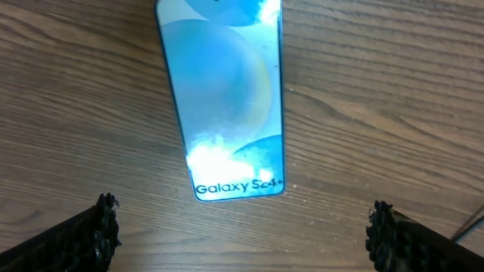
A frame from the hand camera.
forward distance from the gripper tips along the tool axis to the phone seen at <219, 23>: 102 mm
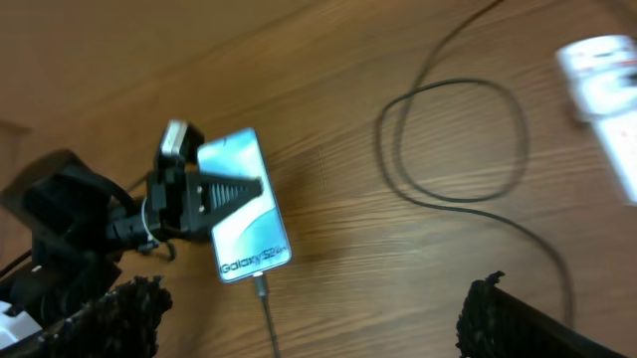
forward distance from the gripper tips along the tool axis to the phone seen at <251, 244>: 197 mm
